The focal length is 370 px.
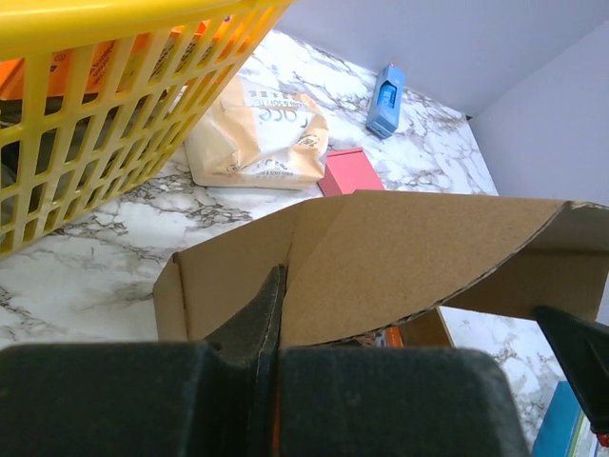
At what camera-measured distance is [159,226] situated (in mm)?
323

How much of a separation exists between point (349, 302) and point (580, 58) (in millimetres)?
831

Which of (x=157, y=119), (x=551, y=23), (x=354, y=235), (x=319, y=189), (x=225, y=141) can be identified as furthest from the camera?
(x=551, y=23)

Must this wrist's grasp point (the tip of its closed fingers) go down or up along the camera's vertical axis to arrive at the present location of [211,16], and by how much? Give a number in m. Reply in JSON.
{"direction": "up", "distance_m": 0.092}

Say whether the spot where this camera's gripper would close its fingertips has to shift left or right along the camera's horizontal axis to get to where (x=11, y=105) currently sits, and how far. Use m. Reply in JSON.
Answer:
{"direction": "left", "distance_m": 0.092}

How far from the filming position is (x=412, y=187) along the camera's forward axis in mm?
575

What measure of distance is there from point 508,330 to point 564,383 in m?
0.121

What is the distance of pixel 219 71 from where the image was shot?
21.3cm

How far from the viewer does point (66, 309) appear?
0.850 ft

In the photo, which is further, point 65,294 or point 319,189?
point 319,189

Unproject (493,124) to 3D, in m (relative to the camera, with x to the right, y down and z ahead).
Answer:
(0.409, -0.239, 0.812)

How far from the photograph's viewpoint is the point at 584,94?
2.190ft

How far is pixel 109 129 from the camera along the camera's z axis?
7.22 inches

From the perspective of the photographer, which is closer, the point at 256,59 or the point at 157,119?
the point at 157,119

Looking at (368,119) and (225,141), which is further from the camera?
(368,119)

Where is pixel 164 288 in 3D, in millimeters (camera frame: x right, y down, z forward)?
(-102, 39, 266)

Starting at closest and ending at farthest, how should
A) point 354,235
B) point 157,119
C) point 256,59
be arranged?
point 354,235 → point 157,119 → point 256,59

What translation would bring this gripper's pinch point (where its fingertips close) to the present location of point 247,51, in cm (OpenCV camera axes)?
(-2.9, -12.6, 7.1)

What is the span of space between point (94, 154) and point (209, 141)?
0.142 m

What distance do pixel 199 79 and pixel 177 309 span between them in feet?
0.469

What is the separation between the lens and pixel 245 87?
35.0 centimetres

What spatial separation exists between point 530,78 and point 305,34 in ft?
1.601

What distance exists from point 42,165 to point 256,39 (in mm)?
130

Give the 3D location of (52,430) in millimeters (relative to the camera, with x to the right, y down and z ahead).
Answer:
(-20, 16, 29)

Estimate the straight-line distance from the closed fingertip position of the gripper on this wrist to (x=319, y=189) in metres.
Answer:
0.311

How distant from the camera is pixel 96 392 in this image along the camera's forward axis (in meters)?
0.031

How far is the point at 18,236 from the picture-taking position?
0.224 meters
